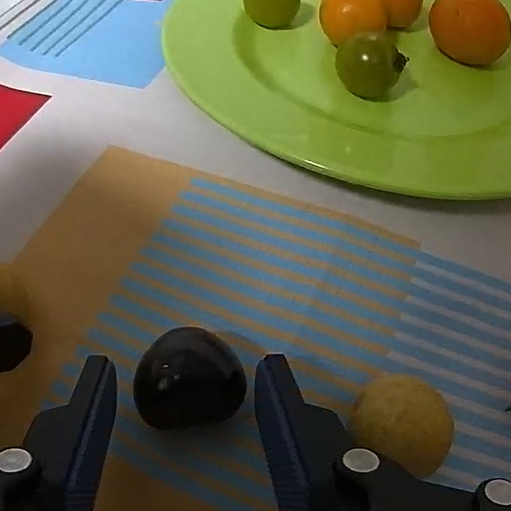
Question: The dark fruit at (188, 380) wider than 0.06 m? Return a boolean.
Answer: false

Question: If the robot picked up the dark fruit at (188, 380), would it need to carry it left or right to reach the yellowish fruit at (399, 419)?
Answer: right

